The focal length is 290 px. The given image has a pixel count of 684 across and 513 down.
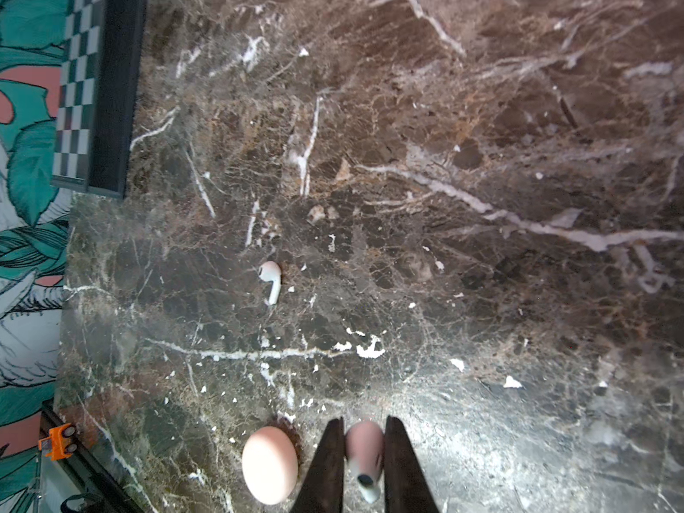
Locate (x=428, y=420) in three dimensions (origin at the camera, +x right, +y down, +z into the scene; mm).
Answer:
(53, 93, 170)

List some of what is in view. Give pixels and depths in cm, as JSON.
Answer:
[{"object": "closed pink round case", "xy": [269, 464], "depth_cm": 21.3}, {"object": "pale earbud", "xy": [364, 443], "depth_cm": 8.3}]

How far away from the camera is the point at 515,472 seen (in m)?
0.14

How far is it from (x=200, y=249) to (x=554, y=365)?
0.994ft

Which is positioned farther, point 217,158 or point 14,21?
point 14,21

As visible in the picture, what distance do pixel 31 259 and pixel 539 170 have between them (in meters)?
0.70

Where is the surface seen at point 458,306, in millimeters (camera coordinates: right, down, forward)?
(68, 28, 165)

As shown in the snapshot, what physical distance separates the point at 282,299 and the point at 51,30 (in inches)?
23.83

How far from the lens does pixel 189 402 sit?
0.991 ft

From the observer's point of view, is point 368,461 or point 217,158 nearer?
point 368,461

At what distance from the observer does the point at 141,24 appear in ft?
1.26

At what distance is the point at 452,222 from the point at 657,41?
11.3cm

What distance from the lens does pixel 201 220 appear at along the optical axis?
1.001ft

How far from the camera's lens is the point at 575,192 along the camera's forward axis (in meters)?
0.14

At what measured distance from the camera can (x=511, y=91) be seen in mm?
156

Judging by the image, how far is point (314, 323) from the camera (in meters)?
0.22

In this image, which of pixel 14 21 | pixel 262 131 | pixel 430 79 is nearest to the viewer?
pixel 430 79

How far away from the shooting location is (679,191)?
0.12 meters
